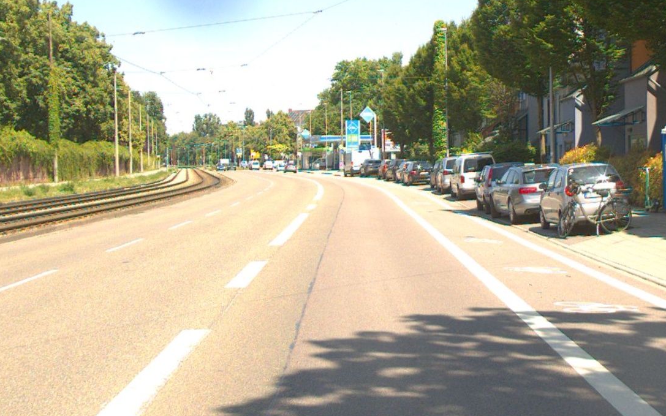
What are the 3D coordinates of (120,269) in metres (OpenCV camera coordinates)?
(-3.10, 0.86, 14.68)

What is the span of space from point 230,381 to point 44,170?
233 ft

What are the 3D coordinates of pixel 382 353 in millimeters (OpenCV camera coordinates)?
(403, 1117, 8045)

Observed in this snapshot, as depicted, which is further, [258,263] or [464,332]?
[258,263]

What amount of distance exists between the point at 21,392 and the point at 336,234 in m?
13.6

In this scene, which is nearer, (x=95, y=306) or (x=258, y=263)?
(x=95, y=306)

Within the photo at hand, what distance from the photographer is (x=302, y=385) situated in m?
6.86

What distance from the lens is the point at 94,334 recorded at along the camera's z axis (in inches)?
362

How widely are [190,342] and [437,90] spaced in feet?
202

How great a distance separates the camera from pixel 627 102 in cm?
3517

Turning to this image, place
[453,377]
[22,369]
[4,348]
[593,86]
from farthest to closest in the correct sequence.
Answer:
1. [593,86]
2. [4,348]
3. [22,369]
4. [453,377]

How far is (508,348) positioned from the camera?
8.15 m

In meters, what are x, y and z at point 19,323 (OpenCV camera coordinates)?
(-3.10, 1.08, 10.03)

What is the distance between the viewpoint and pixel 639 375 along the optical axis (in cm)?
722

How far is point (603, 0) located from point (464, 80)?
40.2 meters

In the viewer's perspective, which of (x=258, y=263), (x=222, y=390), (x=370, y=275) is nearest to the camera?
(x=222, y=390)

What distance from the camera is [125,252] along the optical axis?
709 inches

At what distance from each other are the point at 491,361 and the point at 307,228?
1452 centimetres

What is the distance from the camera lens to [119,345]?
339 inches

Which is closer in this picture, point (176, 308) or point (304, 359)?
point (304, 359)

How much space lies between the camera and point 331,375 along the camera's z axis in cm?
714

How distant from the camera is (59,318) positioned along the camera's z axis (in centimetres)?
1019

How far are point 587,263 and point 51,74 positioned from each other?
217 feet
